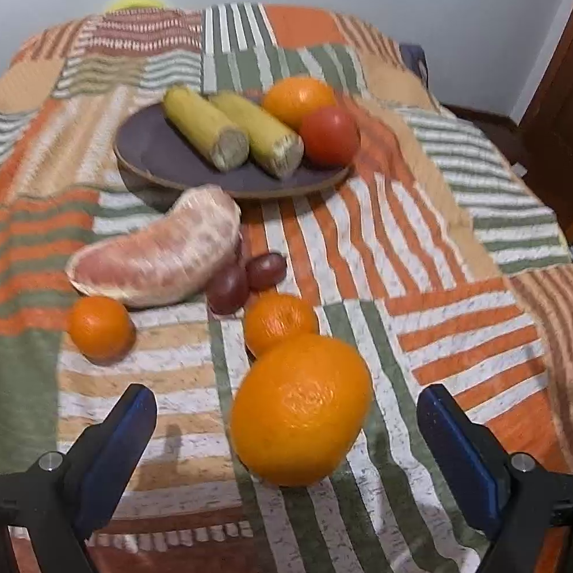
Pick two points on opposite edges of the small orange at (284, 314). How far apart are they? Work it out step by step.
True size ≈ 3.5 cm
Opposite edges: (243, 332), (310, 304)
Apparent size = √((310 − 243)² + (332 − 304)²) = 73 px
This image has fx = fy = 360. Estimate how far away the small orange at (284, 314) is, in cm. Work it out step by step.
Distance = focal length × true size / apparent size = 360 × 3.5 / 73 = 17.3 cm
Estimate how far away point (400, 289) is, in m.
0.223
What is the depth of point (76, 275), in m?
0.175
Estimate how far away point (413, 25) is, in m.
1.169
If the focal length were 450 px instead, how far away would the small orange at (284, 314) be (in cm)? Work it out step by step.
Distance = focal length × true size / apparent size = 450 × 3.5 / 73 = 21.6 cm
